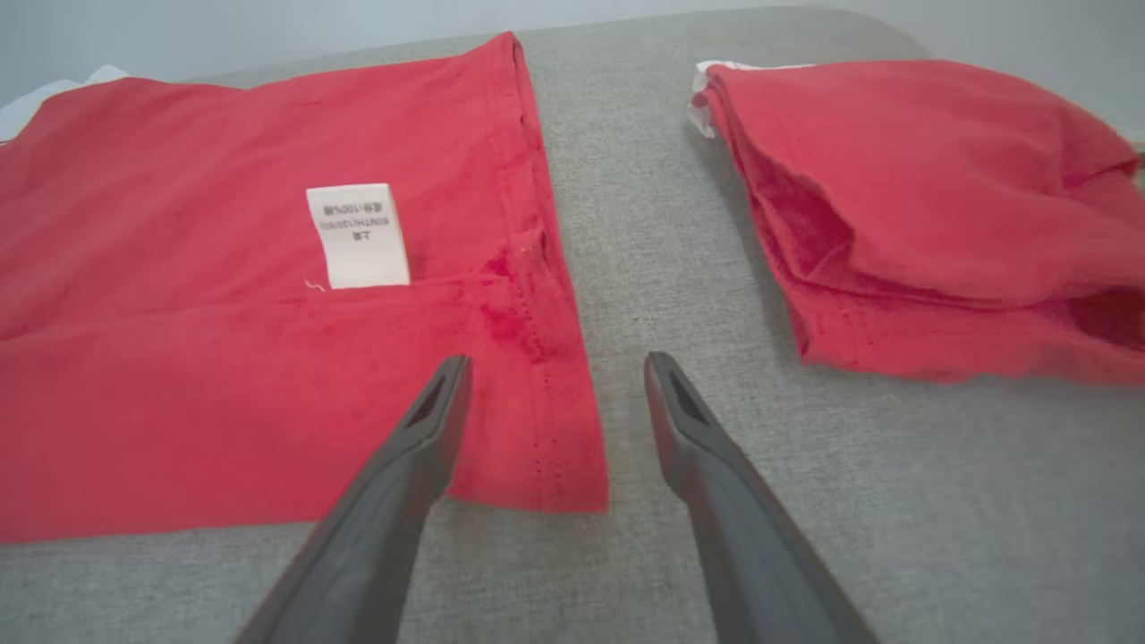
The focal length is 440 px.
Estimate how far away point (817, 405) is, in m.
0.137
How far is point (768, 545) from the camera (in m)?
0.062
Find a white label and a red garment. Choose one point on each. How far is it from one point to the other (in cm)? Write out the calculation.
White label: at (351, 208), depth ≈ 13.3 cm
Red garment: at (212, 383), depth ≈ 14.0 cm
Offset across the image ≈ 7.4 cm
Depth offset = 14.0 - 13.3 = 0.7 cm
Total distance = √(offset across the image² + depth offset²) = √(7.4² + 0.7²) = 7.4 cm
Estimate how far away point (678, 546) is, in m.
0.120
